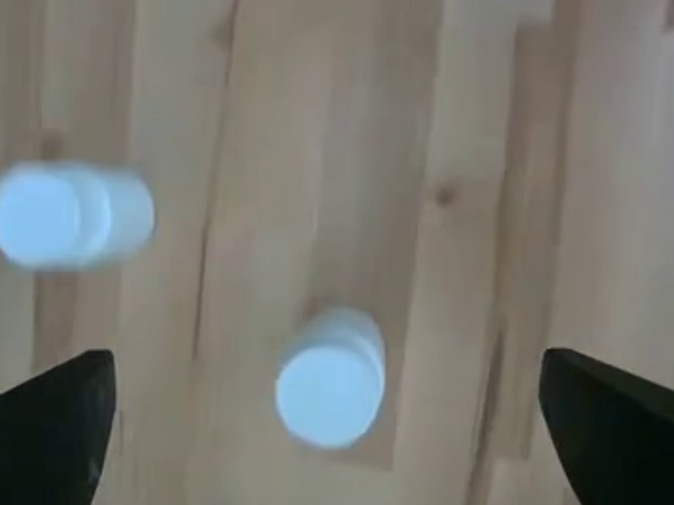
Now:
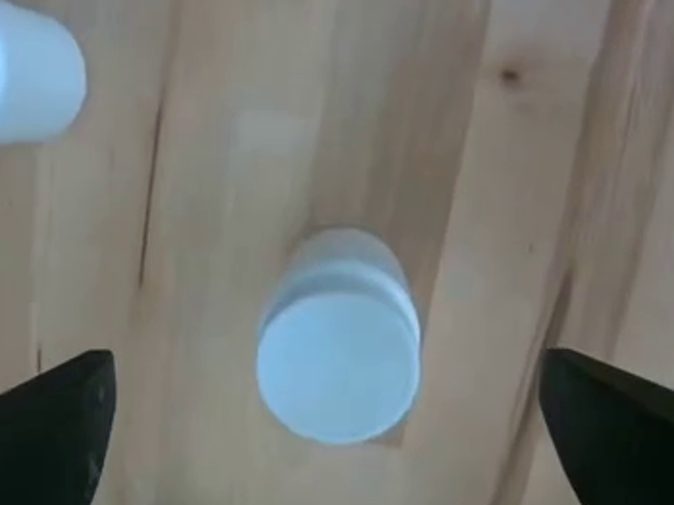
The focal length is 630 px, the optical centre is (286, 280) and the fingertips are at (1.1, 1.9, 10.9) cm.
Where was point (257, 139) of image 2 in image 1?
[272, 250]
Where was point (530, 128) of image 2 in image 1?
[461, 231]
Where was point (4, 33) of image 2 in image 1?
[110, 194]
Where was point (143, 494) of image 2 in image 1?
out of view
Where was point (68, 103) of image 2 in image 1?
[142, 232]
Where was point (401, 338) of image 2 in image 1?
[369, 381]
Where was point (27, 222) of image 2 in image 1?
[113, 316]
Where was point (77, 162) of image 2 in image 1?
[148, 273]
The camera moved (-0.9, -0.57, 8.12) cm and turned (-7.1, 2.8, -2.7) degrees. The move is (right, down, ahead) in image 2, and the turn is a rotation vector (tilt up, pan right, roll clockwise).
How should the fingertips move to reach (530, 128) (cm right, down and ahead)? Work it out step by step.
Match in image 1: (461, 231)
Lens distortion: small
Corrected for the turn = (461, 231) rotated by (7.1, -2.8, 2.7) degrees = (435, 160)
Disparity in x = 435 - 530 = -95 px
Pixels from centre = 435 - 286 = 149 px
Depth = (focal length * move right - pixels from centre * move ahead) / disparity = (630 * (-0.9) - 149 * 8.12) / (-95) = (-567 - 1209.88) / (-95) = -1776.88 / (-95) = 18.7 cm
Right of the camera = (x - centre x) * depth / focal length = (530 - 286) * 18.7 / 630 = 7.2 cm
Down from the camera = (y - centre y) * depth / focal length = (128 - 280) * 18.7 / 630 = -4.5 cm
Offset = (right, down, depth) - fingertips = (7.2, -4.5, 18.7) - (1.1, 1.9, 10.9) = (6.1, -6.4, 7.8) cm
Is that point where the fingertips would close? no
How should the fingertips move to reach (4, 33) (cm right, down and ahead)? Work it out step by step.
Match in image 1: (110, 194)
Lens distortion: small
Corrected for the turn = (110, 194) rotated by (7.1, -2.8, 2.7) degrees = (78, 101)
Disparity in x = 78 - 4 = 74 px
Pixels from centre = 78 - 286 = -208 px
Depth = (focal length * move right - pixels from centre * move ahead) / disparity = (630 * (-0.9) - (-208) * 8.12) / 74 = (-567 - (-1688.96)) / 74 = 1121.96 / 74 = 15.2 cm
Right of the camera = (x - centre x) * depth / focal length = (4 - 286) * 15.2 / 630 = -6.8 cm
Down from the camera = (y - centre y) * depth / focal length = (33 - 280) * 15.2 / 630 = -6.0 cm
Offset = (right, down, depth) - fingertips = (-6.8, -6.0, 15.2) - (1.1, 1.9, 10.9) = (-7.9, -7.9, 4.3) cm
Is that point where the fingertips would close? no
